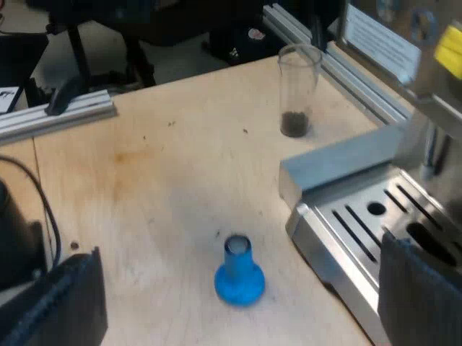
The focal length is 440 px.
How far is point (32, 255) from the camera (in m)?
0.462
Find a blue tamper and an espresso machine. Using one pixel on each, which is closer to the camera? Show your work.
Blue tamper: pixel (240, 274), depth ≈ 40.6 cm
Espresso machine: pixel (404, 65), depth ≈ 26.7 cm
Compare the depths: 26.7 < 40.6
Answer: espresso machine
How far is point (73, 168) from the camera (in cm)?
56.8
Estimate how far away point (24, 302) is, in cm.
7.5
